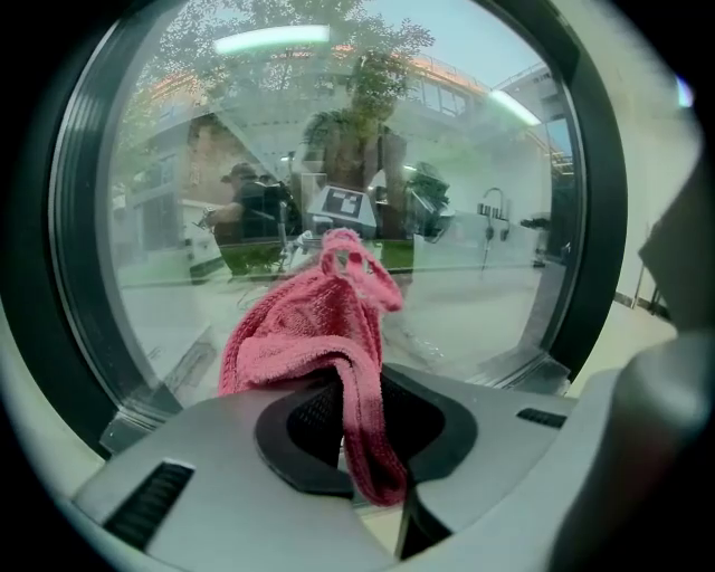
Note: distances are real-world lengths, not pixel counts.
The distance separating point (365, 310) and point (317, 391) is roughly 2.0 in.
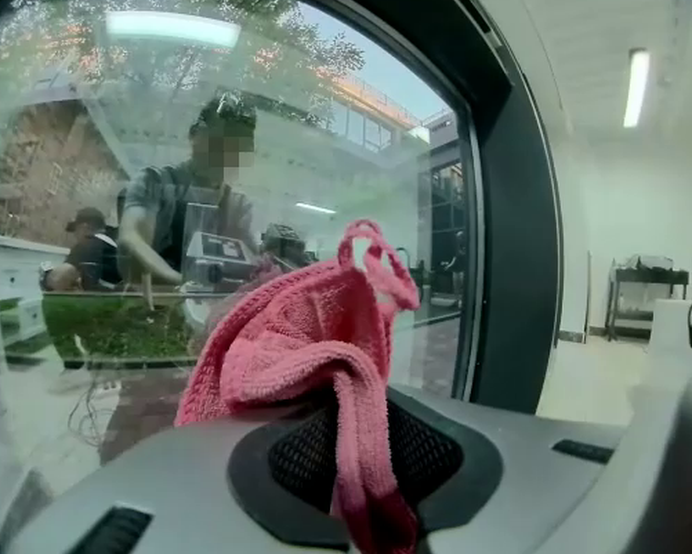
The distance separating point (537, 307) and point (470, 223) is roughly 5.7 in.
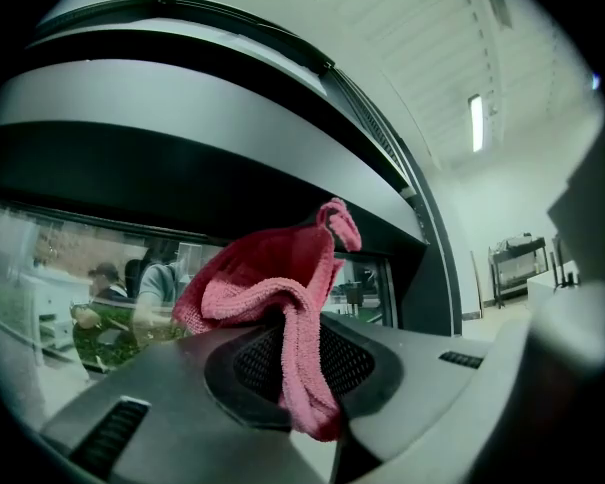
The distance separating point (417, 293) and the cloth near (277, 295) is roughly 10.1 in.
